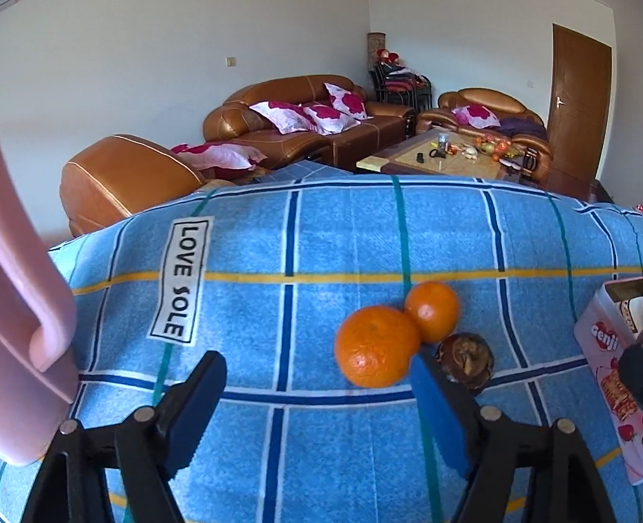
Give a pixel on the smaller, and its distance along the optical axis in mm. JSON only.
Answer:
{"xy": [432, 311], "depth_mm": 151}

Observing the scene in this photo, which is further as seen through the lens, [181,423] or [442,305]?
[442,305]

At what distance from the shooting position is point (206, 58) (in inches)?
69.79

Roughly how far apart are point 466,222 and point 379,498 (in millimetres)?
193

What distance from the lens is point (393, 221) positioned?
204 mm

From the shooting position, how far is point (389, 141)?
8.381 ft

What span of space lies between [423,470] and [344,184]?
0.200 metres

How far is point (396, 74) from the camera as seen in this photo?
302.6 cm

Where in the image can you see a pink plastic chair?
(0, 287)

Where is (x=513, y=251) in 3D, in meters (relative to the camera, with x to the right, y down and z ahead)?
(0.151, -0.010, 0.192)

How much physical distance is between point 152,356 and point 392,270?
6.78 inches

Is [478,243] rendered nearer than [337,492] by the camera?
No

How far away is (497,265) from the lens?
19.0 centimetres

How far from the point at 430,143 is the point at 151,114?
1.934 meters

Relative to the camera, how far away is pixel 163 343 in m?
0.166

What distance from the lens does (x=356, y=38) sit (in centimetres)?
305.4

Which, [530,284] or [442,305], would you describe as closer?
[442,305]

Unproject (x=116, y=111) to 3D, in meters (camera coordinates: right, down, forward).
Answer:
(-1.376, -1.045, 1.398)

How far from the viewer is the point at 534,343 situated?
0.159m

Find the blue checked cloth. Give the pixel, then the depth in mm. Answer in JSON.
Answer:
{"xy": [279, 249], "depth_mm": 198}
